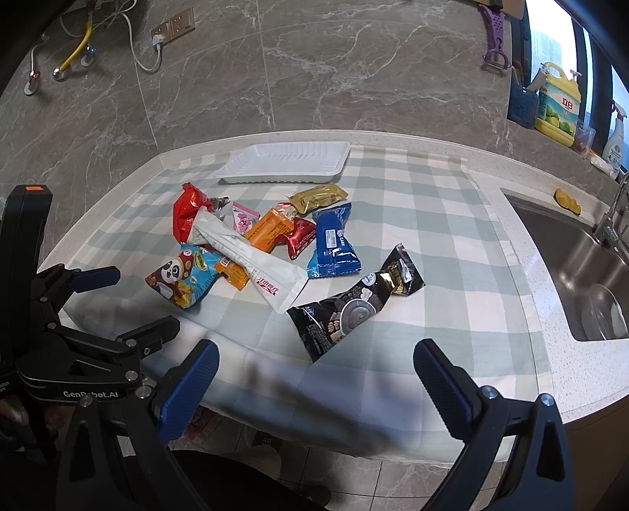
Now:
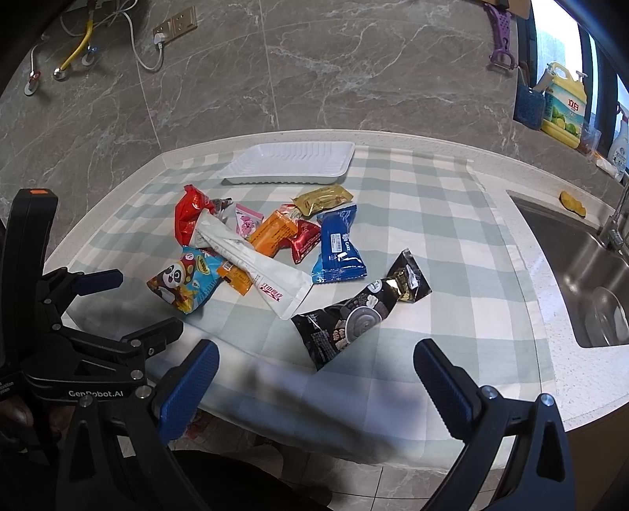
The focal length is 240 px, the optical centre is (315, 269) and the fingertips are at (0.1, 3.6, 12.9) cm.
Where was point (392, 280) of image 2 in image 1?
[385, 273]
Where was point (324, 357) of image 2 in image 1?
[319, 349]
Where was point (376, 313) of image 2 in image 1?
[370, 306]
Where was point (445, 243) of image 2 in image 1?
[439, 239]
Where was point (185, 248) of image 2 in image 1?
[183, 245]
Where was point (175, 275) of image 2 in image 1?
[173, 271]
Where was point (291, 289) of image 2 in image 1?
[287, 283]
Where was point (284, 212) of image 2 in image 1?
[280, 210]
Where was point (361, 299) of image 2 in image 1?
[355, 292]
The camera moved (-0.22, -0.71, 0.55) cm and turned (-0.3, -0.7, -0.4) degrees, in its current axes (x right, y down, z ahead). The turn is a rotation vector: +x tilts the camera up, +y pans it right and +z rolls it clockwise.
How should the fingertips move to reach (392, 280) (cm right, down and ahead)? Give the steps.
Match in image 1: (385, 273)
Lens distortion: small
With the camera's turn undone = (385, 273) rotated by (0.3, 0.7, 0.4) degrees = (388, 272)
Shift in y = 272 - 280 = -8 px, too small to triangulate
Depth by eye ≈ 22.9 cm
Right of the camera ≈ 7.6 cm
Down from the camera ≈ 1.0 cm
From the fingertips = (right, down, depth) - fingertips = (7.6, 1.0, 22.9) - (0.1, 3.6, 12.9) = (7.5, -2.6, 10.0) cm
If I closed now, would that point be between the fingertips? no
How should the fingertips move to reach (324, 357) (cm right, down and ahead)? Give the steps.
Match in image 1: (319, 349)
Lens distortion: small
With the camera's turn undone = (319, 349) rotated by (0.3, 0.7, 0.4) degrees = (321, 348)
Shift in y = 348 - 357 = -9 px, too small to triangulate
Depth by eye ≈ 20.4 cm
Right of the camera ≈ 0.8 cm
Down from the camera ≈ 7.9 cm
From the fingertips = (right, down, depth) - fingertips = (0.8, 7.9, 20.4) - (0.1, 3.6, 12.9) = (0.7, 4.3, 7.5) cm
If I closed now, would that point be between the fingertips? no
